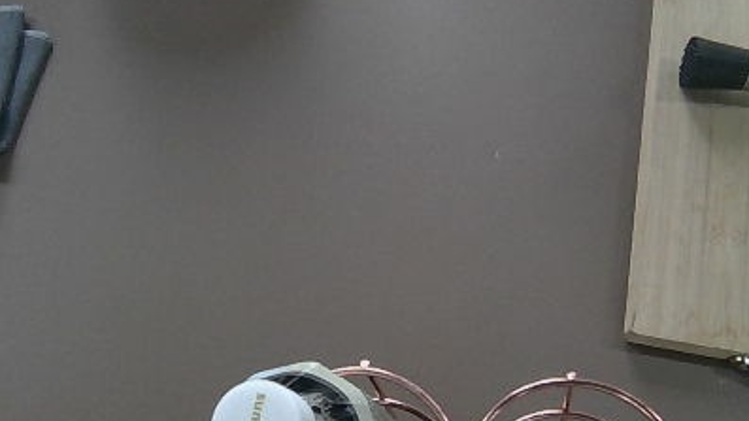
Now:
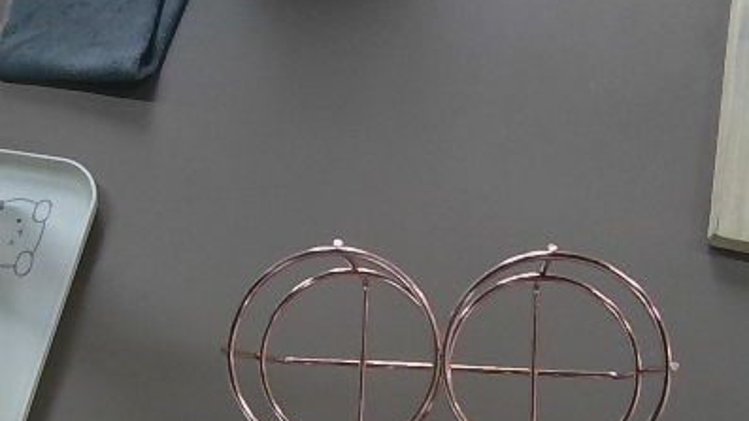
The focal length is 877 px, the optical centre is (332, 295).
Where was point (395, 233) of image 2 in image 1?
[278, 333]
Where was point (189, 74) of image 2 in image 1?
[46, 150]
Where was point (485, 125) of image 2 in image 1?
[379, 204]
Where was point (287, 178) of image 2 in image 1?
[157, 271]
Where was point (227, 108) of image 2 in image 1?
[89, 189]
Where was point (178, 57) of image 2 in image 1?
[33, 130]
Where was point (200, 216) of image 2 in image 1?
[57, 319]
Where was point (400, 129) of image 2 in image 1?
[284, 210]
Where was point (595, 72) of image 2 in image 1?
[500, 139]
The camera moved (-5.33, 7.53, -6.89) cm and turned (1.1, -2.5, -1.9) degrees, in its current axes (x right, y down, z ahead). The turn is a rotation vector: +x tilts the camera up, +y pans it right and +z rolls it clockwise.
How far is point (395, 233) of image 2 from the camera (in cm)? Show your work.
Match in image 1: (278, 333)
Lens distortion: small
With the camera's turn undone = (278, 333) rotated by (-1.1, 2.5, 1.9) degrees = (315, 349)
Parallax in y = 349 − 233 = 116 px
Pixels from centre = 349 − 295 = 54 px
Depth = (focal length × move down − pixels from centre × move ahead) / parallax = (877 × 7.53 − 54 × (-6.89)) / 116 = (6603.81 − (-372.06)) / 116 = 6975.87 / 116 = 60.1 cm
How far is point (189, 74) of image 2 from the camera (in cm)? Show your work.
Match in image 1: (46, 150)
Lens distortion: small
With the camera's turn undone = (46, 150) rotated by (-1.1, 2.5, 1.9) degrees = (93, 160)
Parallax in x = 93 − 189 = -96 px
Pixels from centre = 93 − 332 = -239 px
Depth = (focal length × move right − pixels from centre × move ahead) / parallax = (877 × (-5.33) − (-239) × (-6.89)) / (-96) = (-4674.41 − 1646.71) / (-96) = -6321.12 / (-96) = 65.8 cm
